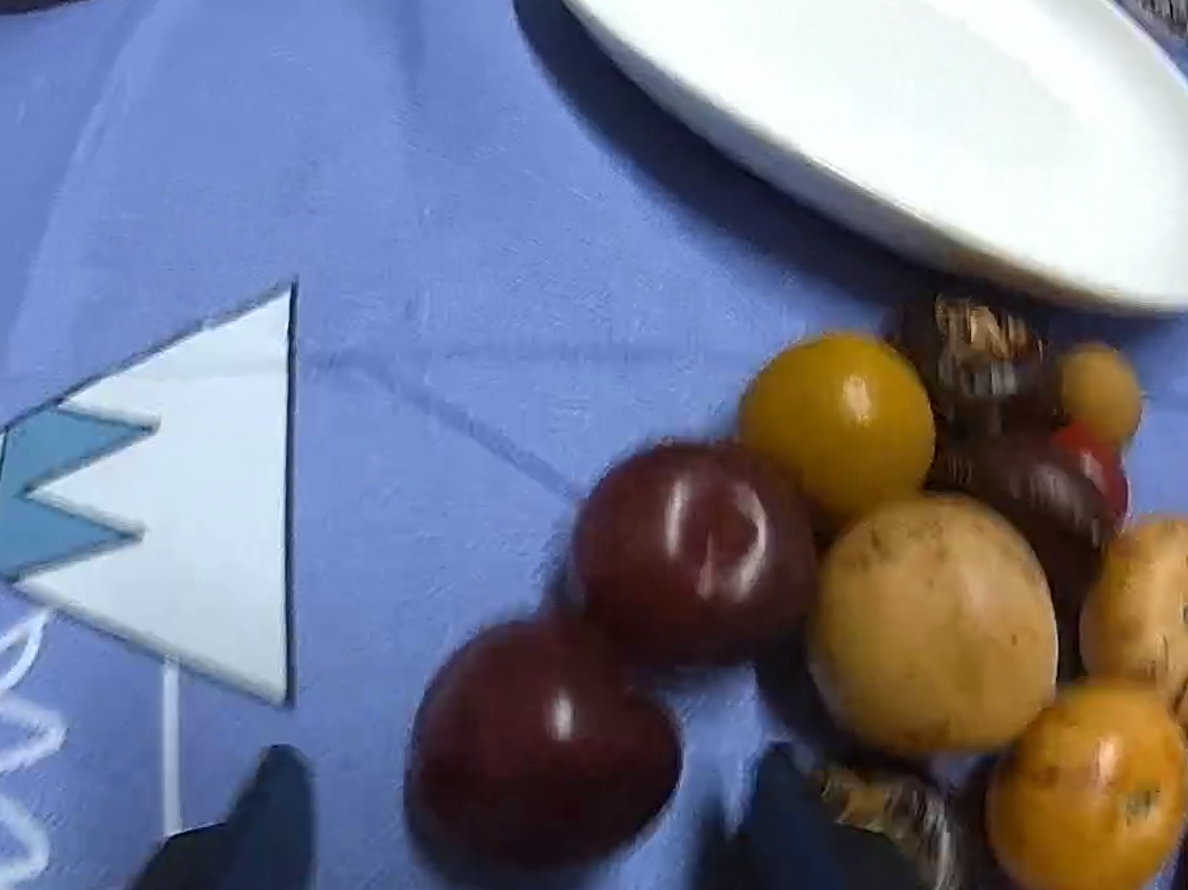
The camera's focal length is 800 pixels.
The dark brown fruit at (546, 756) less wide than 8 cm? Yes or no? yes
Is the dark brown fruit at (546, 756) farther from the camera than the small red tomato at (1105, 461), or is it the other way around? The more distant is the small red tomato.
